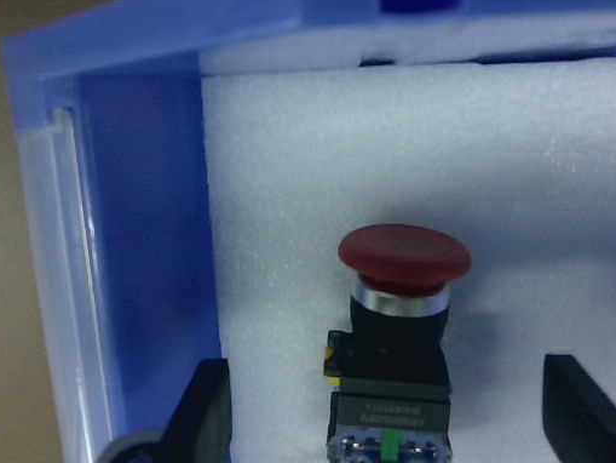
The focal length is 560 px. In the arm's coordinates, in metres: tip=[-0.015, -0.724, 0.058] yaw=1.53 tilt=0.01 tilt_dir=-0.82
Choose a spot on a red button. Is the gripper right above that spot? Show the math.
Red button: at (399, 259)
Going straight down, the gripper lands at: (382, 367)
Error right in the image: about 0.006 m
Error up in the image: about 0.033 m
Image right, in the arm's axes = (cos(yaw), sin(yaw)) = (cos(1.53), sin(1.53)) = (0.041, 0.999)
Image up, in the arm's axes = (-sin(yaw), cos(yaw)) = (-0.999, 0.041)
Move = error right * image right + error up * image up = 0.006 * (0.041, 0.999) + 0.033 * (-0.999, 0.041) = (-0.033, 0.007) m
Goal = tip + move = (-0.015, -0.724) + (-0.033, 0.007) = (-0.048, -0.717) m
Distance to move = sqrt((-0.033)^2 + 0.007^2) = 0.034 m
Lined up (within 0.02 m)? 0.034 >= 0.02, so no
